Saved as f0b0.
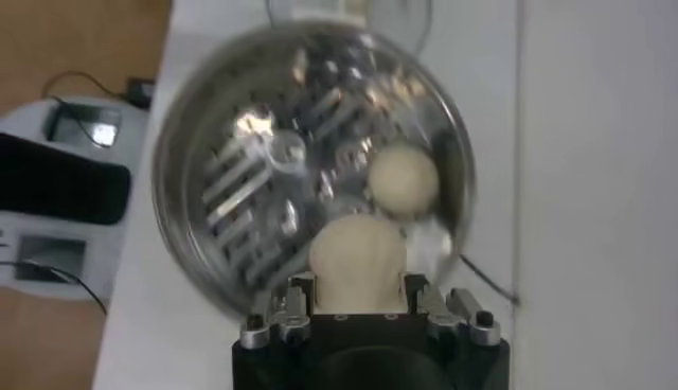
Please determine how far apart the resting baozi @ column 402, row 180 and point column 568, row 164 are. About 376mm
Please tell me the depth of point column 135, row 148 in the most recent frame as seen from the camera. About 1020mm
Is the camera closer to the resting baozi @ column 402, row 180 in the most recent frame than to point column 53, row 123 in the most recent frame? Yes
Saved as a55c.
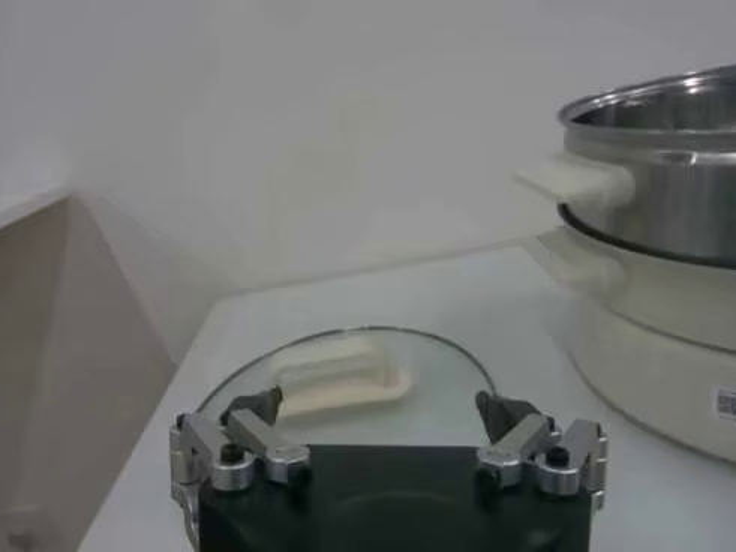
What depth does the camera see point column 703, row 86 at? About 427mm
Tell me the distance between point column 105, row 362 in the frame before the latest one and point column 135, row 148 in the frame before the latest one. About 729mm
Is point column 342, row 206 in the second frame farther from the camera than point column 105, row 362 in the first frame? Yes
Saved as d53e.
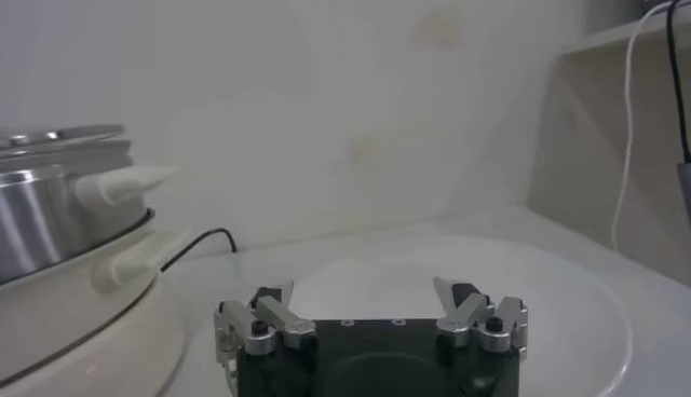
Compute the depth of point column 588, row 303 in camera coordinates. About 304mm
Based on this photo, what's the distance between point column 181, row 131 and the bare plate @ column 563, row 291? About 575mm
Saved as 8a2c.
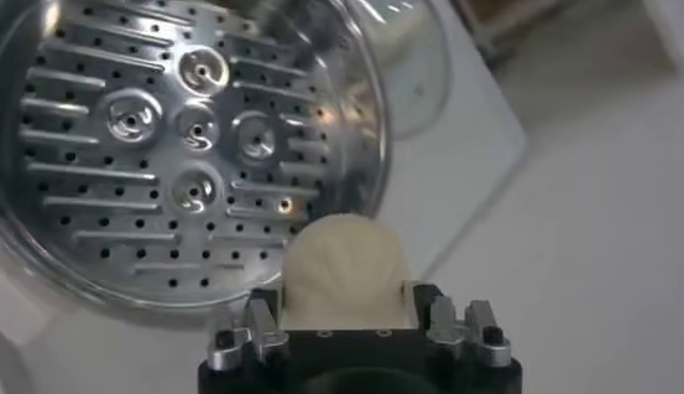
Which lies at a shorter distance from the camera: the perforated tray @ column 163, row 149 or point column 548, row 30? The perforated tray @ column 163, row 149
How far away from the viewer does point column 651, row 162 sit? About 571mm
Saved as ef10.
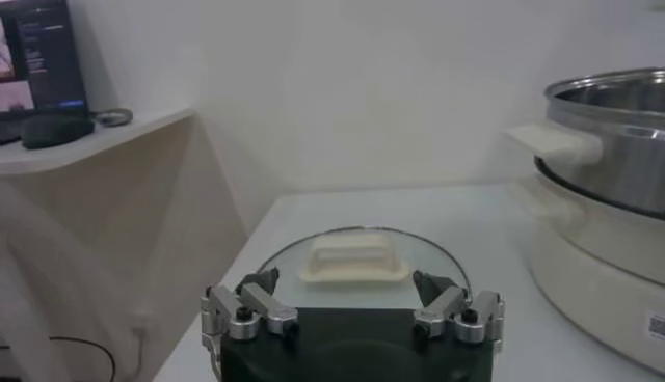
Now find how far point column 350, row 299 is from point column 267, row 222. About 265mm
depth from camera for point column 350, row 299 About 407mm
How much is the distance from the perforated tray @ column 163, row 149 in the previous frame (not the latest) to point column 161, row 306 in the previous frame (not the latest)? About 122mm
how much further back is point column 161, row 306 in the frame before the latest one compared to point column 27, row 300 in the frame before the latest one About 55mm
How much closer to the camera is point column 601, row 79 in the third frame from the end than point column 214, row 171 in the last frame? 151mm
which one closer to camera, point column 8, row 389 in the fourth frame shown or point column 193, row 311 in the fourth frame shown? Point column 193, row 311 in the fourth frame shown
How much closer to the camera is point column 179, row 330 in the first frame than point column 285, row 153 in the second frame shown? 168mm
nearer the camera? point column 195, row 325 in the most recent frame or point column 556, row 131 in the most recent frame Point column 556, row 131 in the most recent frame
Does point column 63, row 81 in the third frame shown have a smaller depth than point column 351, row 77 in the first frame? No
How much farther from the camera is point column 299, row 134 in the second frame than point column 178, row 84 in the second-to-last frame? 310mm
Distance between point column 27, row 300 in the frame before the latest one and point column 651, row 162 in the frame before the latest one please About 706mm
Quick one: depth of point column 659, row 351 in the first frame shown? About 522mm
